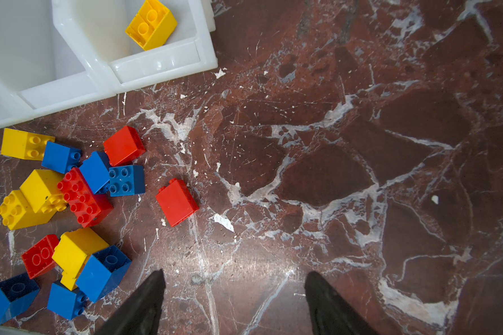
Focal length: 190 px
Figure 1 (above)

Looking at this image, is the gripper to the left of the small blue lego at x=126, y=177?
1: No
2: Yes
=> 1: No
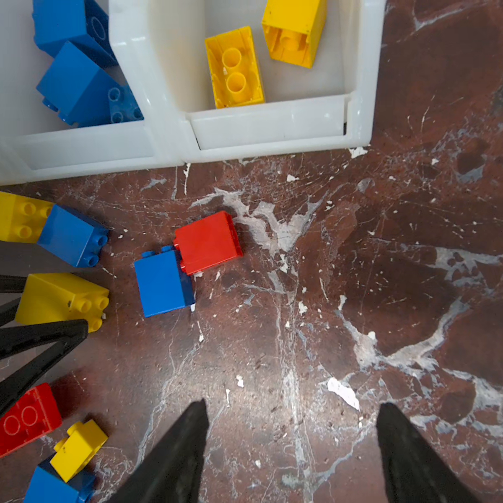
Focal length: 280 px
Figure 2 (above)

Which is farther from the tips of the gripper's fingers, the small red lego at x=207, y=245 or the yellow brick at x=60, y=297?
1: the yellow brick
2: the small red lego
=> 1: the yellow brick
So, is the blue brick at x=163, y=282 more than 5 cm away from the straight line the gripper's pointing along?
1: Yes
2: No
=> 1: Yes
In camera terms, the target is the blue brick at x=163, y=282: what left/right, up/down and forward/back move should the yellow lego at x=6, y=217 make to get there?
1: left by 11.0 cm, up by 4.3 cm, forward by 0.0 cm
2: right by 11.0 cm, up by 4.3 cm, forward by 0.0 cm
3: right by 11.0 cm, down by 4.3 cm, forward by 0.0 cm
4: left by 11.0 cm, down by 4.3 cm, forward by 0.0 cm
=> 3: right by 11.0 cm, down by 4.3 cm, forward by 0.0 cm
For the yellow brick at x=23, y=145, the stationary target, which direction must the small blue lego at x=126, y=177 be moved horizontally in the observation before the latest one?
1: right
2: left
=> 2: left
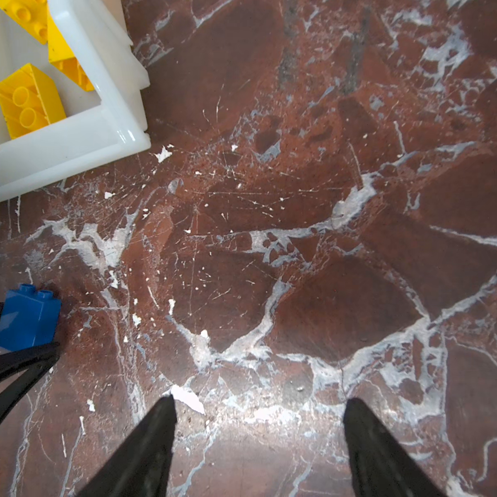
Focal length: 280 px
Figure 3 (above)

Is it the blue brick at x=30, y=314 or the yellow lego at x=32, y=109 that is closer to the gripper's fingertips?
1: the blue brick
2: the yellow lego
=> 1: the blue brick
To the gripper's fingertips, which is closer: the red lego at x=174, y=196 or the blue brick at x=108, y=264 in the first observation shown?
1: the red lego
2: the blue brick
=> 1: the red lego
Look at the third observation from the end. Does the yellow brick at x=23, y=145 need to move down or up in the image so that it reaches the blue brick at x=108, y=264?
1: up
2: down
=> 2: down
